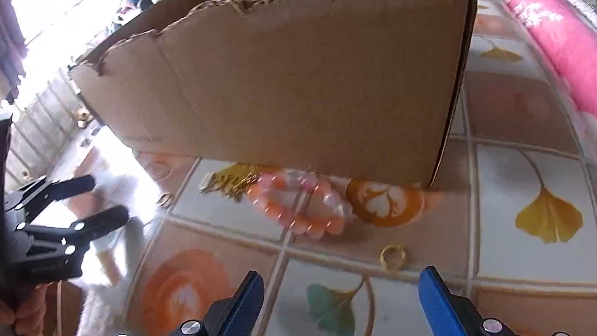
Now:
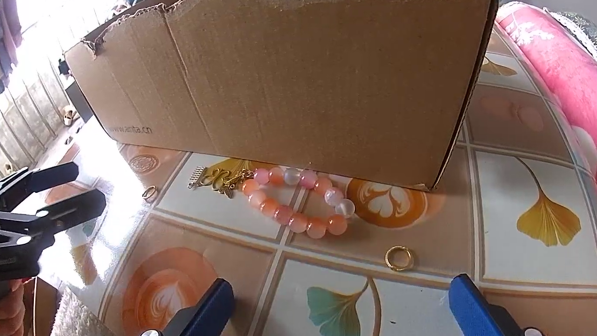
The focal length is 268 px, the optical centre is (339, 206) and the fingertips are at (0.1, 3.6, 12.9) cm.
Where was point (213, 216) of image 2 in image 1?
[222, 220]
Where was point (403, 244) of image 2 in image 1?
[398, 243]
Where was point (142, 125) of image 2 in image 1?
[152, 135]
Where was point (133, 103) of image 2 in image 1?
[141, 116]
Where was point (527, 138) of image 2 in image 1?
[532, 129]
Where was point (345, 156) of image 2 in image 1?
[342, 158]
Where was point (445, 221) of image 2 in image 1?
[441, 219]
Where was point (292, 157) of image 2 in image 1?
[293, 160]
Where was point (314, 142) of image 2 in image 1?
[311, 146]
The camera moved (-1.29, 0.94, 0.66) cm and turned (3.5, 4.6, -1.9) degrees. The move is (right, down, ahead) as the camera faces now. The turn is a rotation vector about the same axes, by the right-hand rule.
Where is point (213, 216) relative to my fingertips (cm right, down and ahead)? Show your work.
Match in image 1: (222, 220)
Lens distortion: small
Without the rotation = (222, 220) rotated by (-3.5, -4.6, 1.9) degrees = (194, 233)
Shift in x = 194 - 213 = -19 px
Pixels from centre = 194 - 339 = -145 px
Depth = (focal length * move right - pixels from centre * move ahead) / shift = (268 * (-1.29) - (-145) * 0.66) / (-19) = (-345.72 - (-95.7)) / (-19) = -250.02 / (-19) = 13.2 cm
Right of the camera ≈ -6.7 cm
Down from the camera ≈ 0.5 cm
Offset = (right, down, depth) - fingertips = (-6.7, 0.5, 13.2) - (0.1, 3.6, 12.9) = (-6.8, -3.1, 0.3) cm
Would closing now pinch that exact spot? no
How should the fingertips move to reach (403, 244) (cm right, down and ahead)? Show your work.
Match in image 1: (398, 243)
Lens distortion: small
Without the rotation = (398, 243) rotated by (-3.5, -4.6, 1.9) degrees = (375, 261)
Shift in x = 375 - 403 = -28 px
Pixels from centre = 375 - 339 = 36 px
Depth = (focal length * move right - pixels from centre * move ahead) / shift = (268 * (-1.29) - 36 * 0.66) / (-28) = (-345.72 - 23.76) / (-28) = -369.48 / (-28) = 13.2 cm
Right of the camera ≈ 3.3 cm
Down from the camera ≈ 1.9 cm
Offset = (right, down, depth) - fingertips = (3.3, 1.9, 13.2) - (0.1, 3.6, 12.9) = (3.2, -1.7, 0.3) cm
Would closing now pinch that exact spot? maybe
